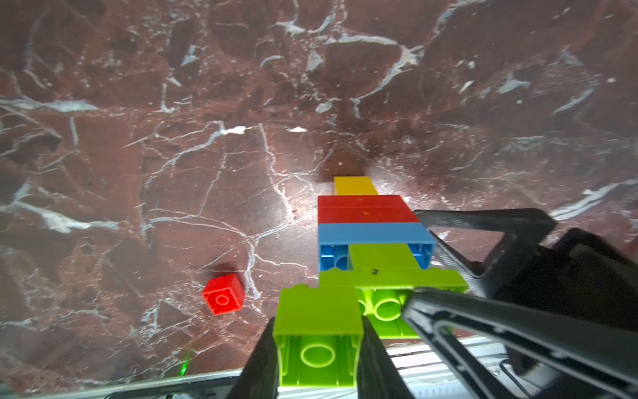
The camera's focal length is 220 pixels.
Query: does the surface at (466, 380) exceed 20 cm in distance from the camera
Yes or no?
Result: no
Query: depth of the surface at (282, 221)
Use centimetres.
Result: 22.8 cm
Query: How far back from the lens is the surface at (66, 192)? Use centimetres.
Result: 20.6 cm
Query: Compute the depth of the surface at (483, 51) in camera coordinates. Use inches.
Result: 6.9 in
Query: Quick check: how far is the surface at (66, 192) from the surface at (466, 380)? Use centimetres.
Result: 32.4 cm
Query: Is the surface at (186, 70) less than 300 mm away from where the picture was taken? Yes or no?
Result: yes
